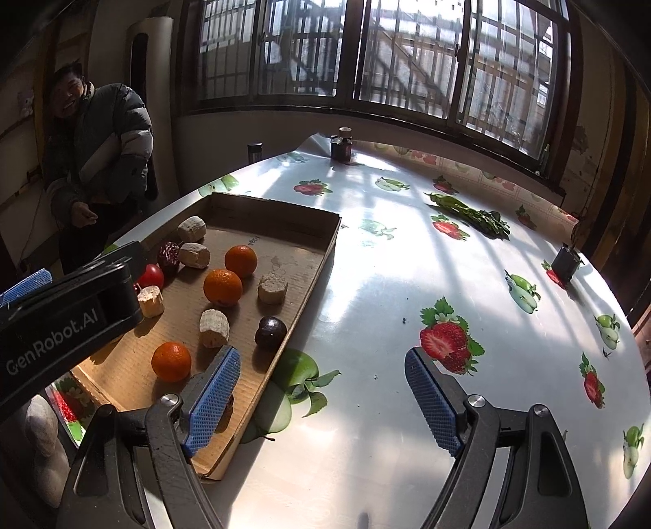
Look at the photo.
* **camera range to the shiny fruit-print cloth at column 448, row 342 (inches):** 8
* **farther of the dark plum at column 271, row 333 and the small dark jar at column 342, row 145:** small dark jar
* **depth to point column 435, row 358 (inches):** 8
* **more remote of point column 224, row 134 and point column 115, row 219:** point column 224, row 134
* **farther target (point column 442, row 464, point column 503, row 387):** point column 503, row 387
